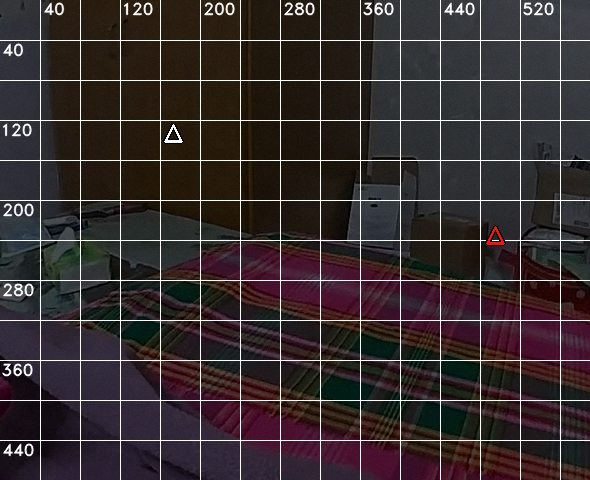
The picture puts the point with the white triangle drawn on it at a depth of 1.28 m.
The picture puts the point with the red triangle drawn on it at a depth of 1.44 m.
